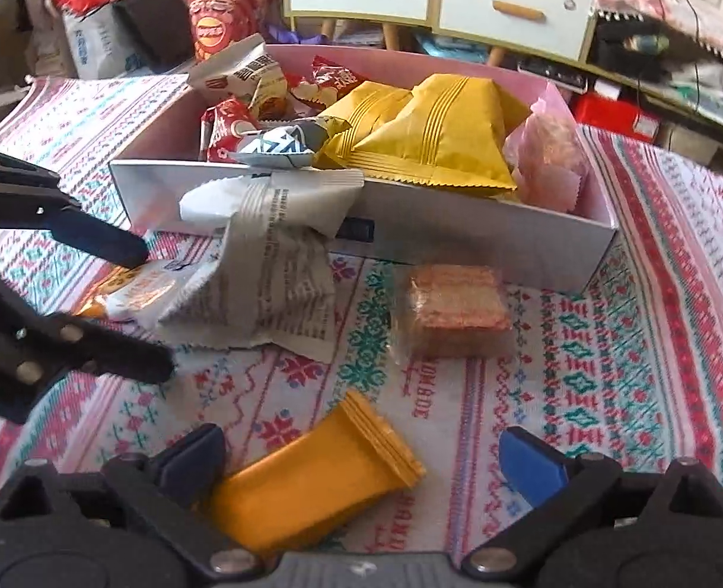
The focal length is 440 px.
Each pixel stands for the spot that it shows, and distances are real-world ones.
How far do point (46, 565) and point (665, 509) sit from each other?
0.325 ft

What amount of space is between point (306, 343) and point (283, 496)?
0.068m

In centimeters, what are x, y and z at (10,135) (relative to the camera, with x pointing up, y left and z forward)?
(18.0, 37.3, 33.7)

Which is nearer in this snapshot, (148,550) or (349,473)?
(148,550)

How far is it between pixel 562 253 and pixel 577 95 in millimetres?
1120

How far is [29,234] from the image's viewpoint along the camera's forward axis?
233 mm

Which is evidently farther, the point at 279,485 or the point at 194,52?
the point at 194,52

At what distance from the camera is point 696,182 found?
1.018 ft

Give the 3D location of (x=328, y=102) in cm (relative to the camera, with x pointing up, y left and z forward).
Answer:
(13.6, 2.3, 29.3)

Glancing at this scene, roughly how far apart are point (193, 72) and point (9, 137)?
27.9cm

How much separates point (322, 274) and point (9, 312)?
120 millimetres

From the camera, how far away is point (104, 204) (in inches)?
9.92

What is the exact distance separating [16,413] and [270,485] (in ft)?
0.276

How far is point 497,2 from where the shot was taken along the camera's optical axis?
2.831ft

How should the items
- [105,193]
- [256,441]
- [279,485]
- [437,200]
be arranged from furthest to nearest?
[105,193], [437,200], [256,441], [279,485]

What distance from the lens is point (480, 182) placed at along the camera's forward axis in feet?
0.547

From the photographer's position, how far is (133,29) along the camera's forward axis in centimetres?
106.8

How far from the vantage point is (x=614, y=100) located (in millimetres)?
950

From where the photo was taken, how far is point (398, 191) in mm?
182

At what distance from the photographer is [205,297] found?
0.161 m

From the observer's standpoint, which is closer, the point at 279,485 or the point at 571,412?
the point at 279,485

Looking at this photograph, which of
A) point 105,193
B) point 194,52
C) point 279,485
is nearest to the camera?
point 279,485

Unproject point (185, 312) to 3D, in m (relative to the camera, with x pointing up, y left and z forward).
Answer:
(-0.007, 0.069, 0.165)
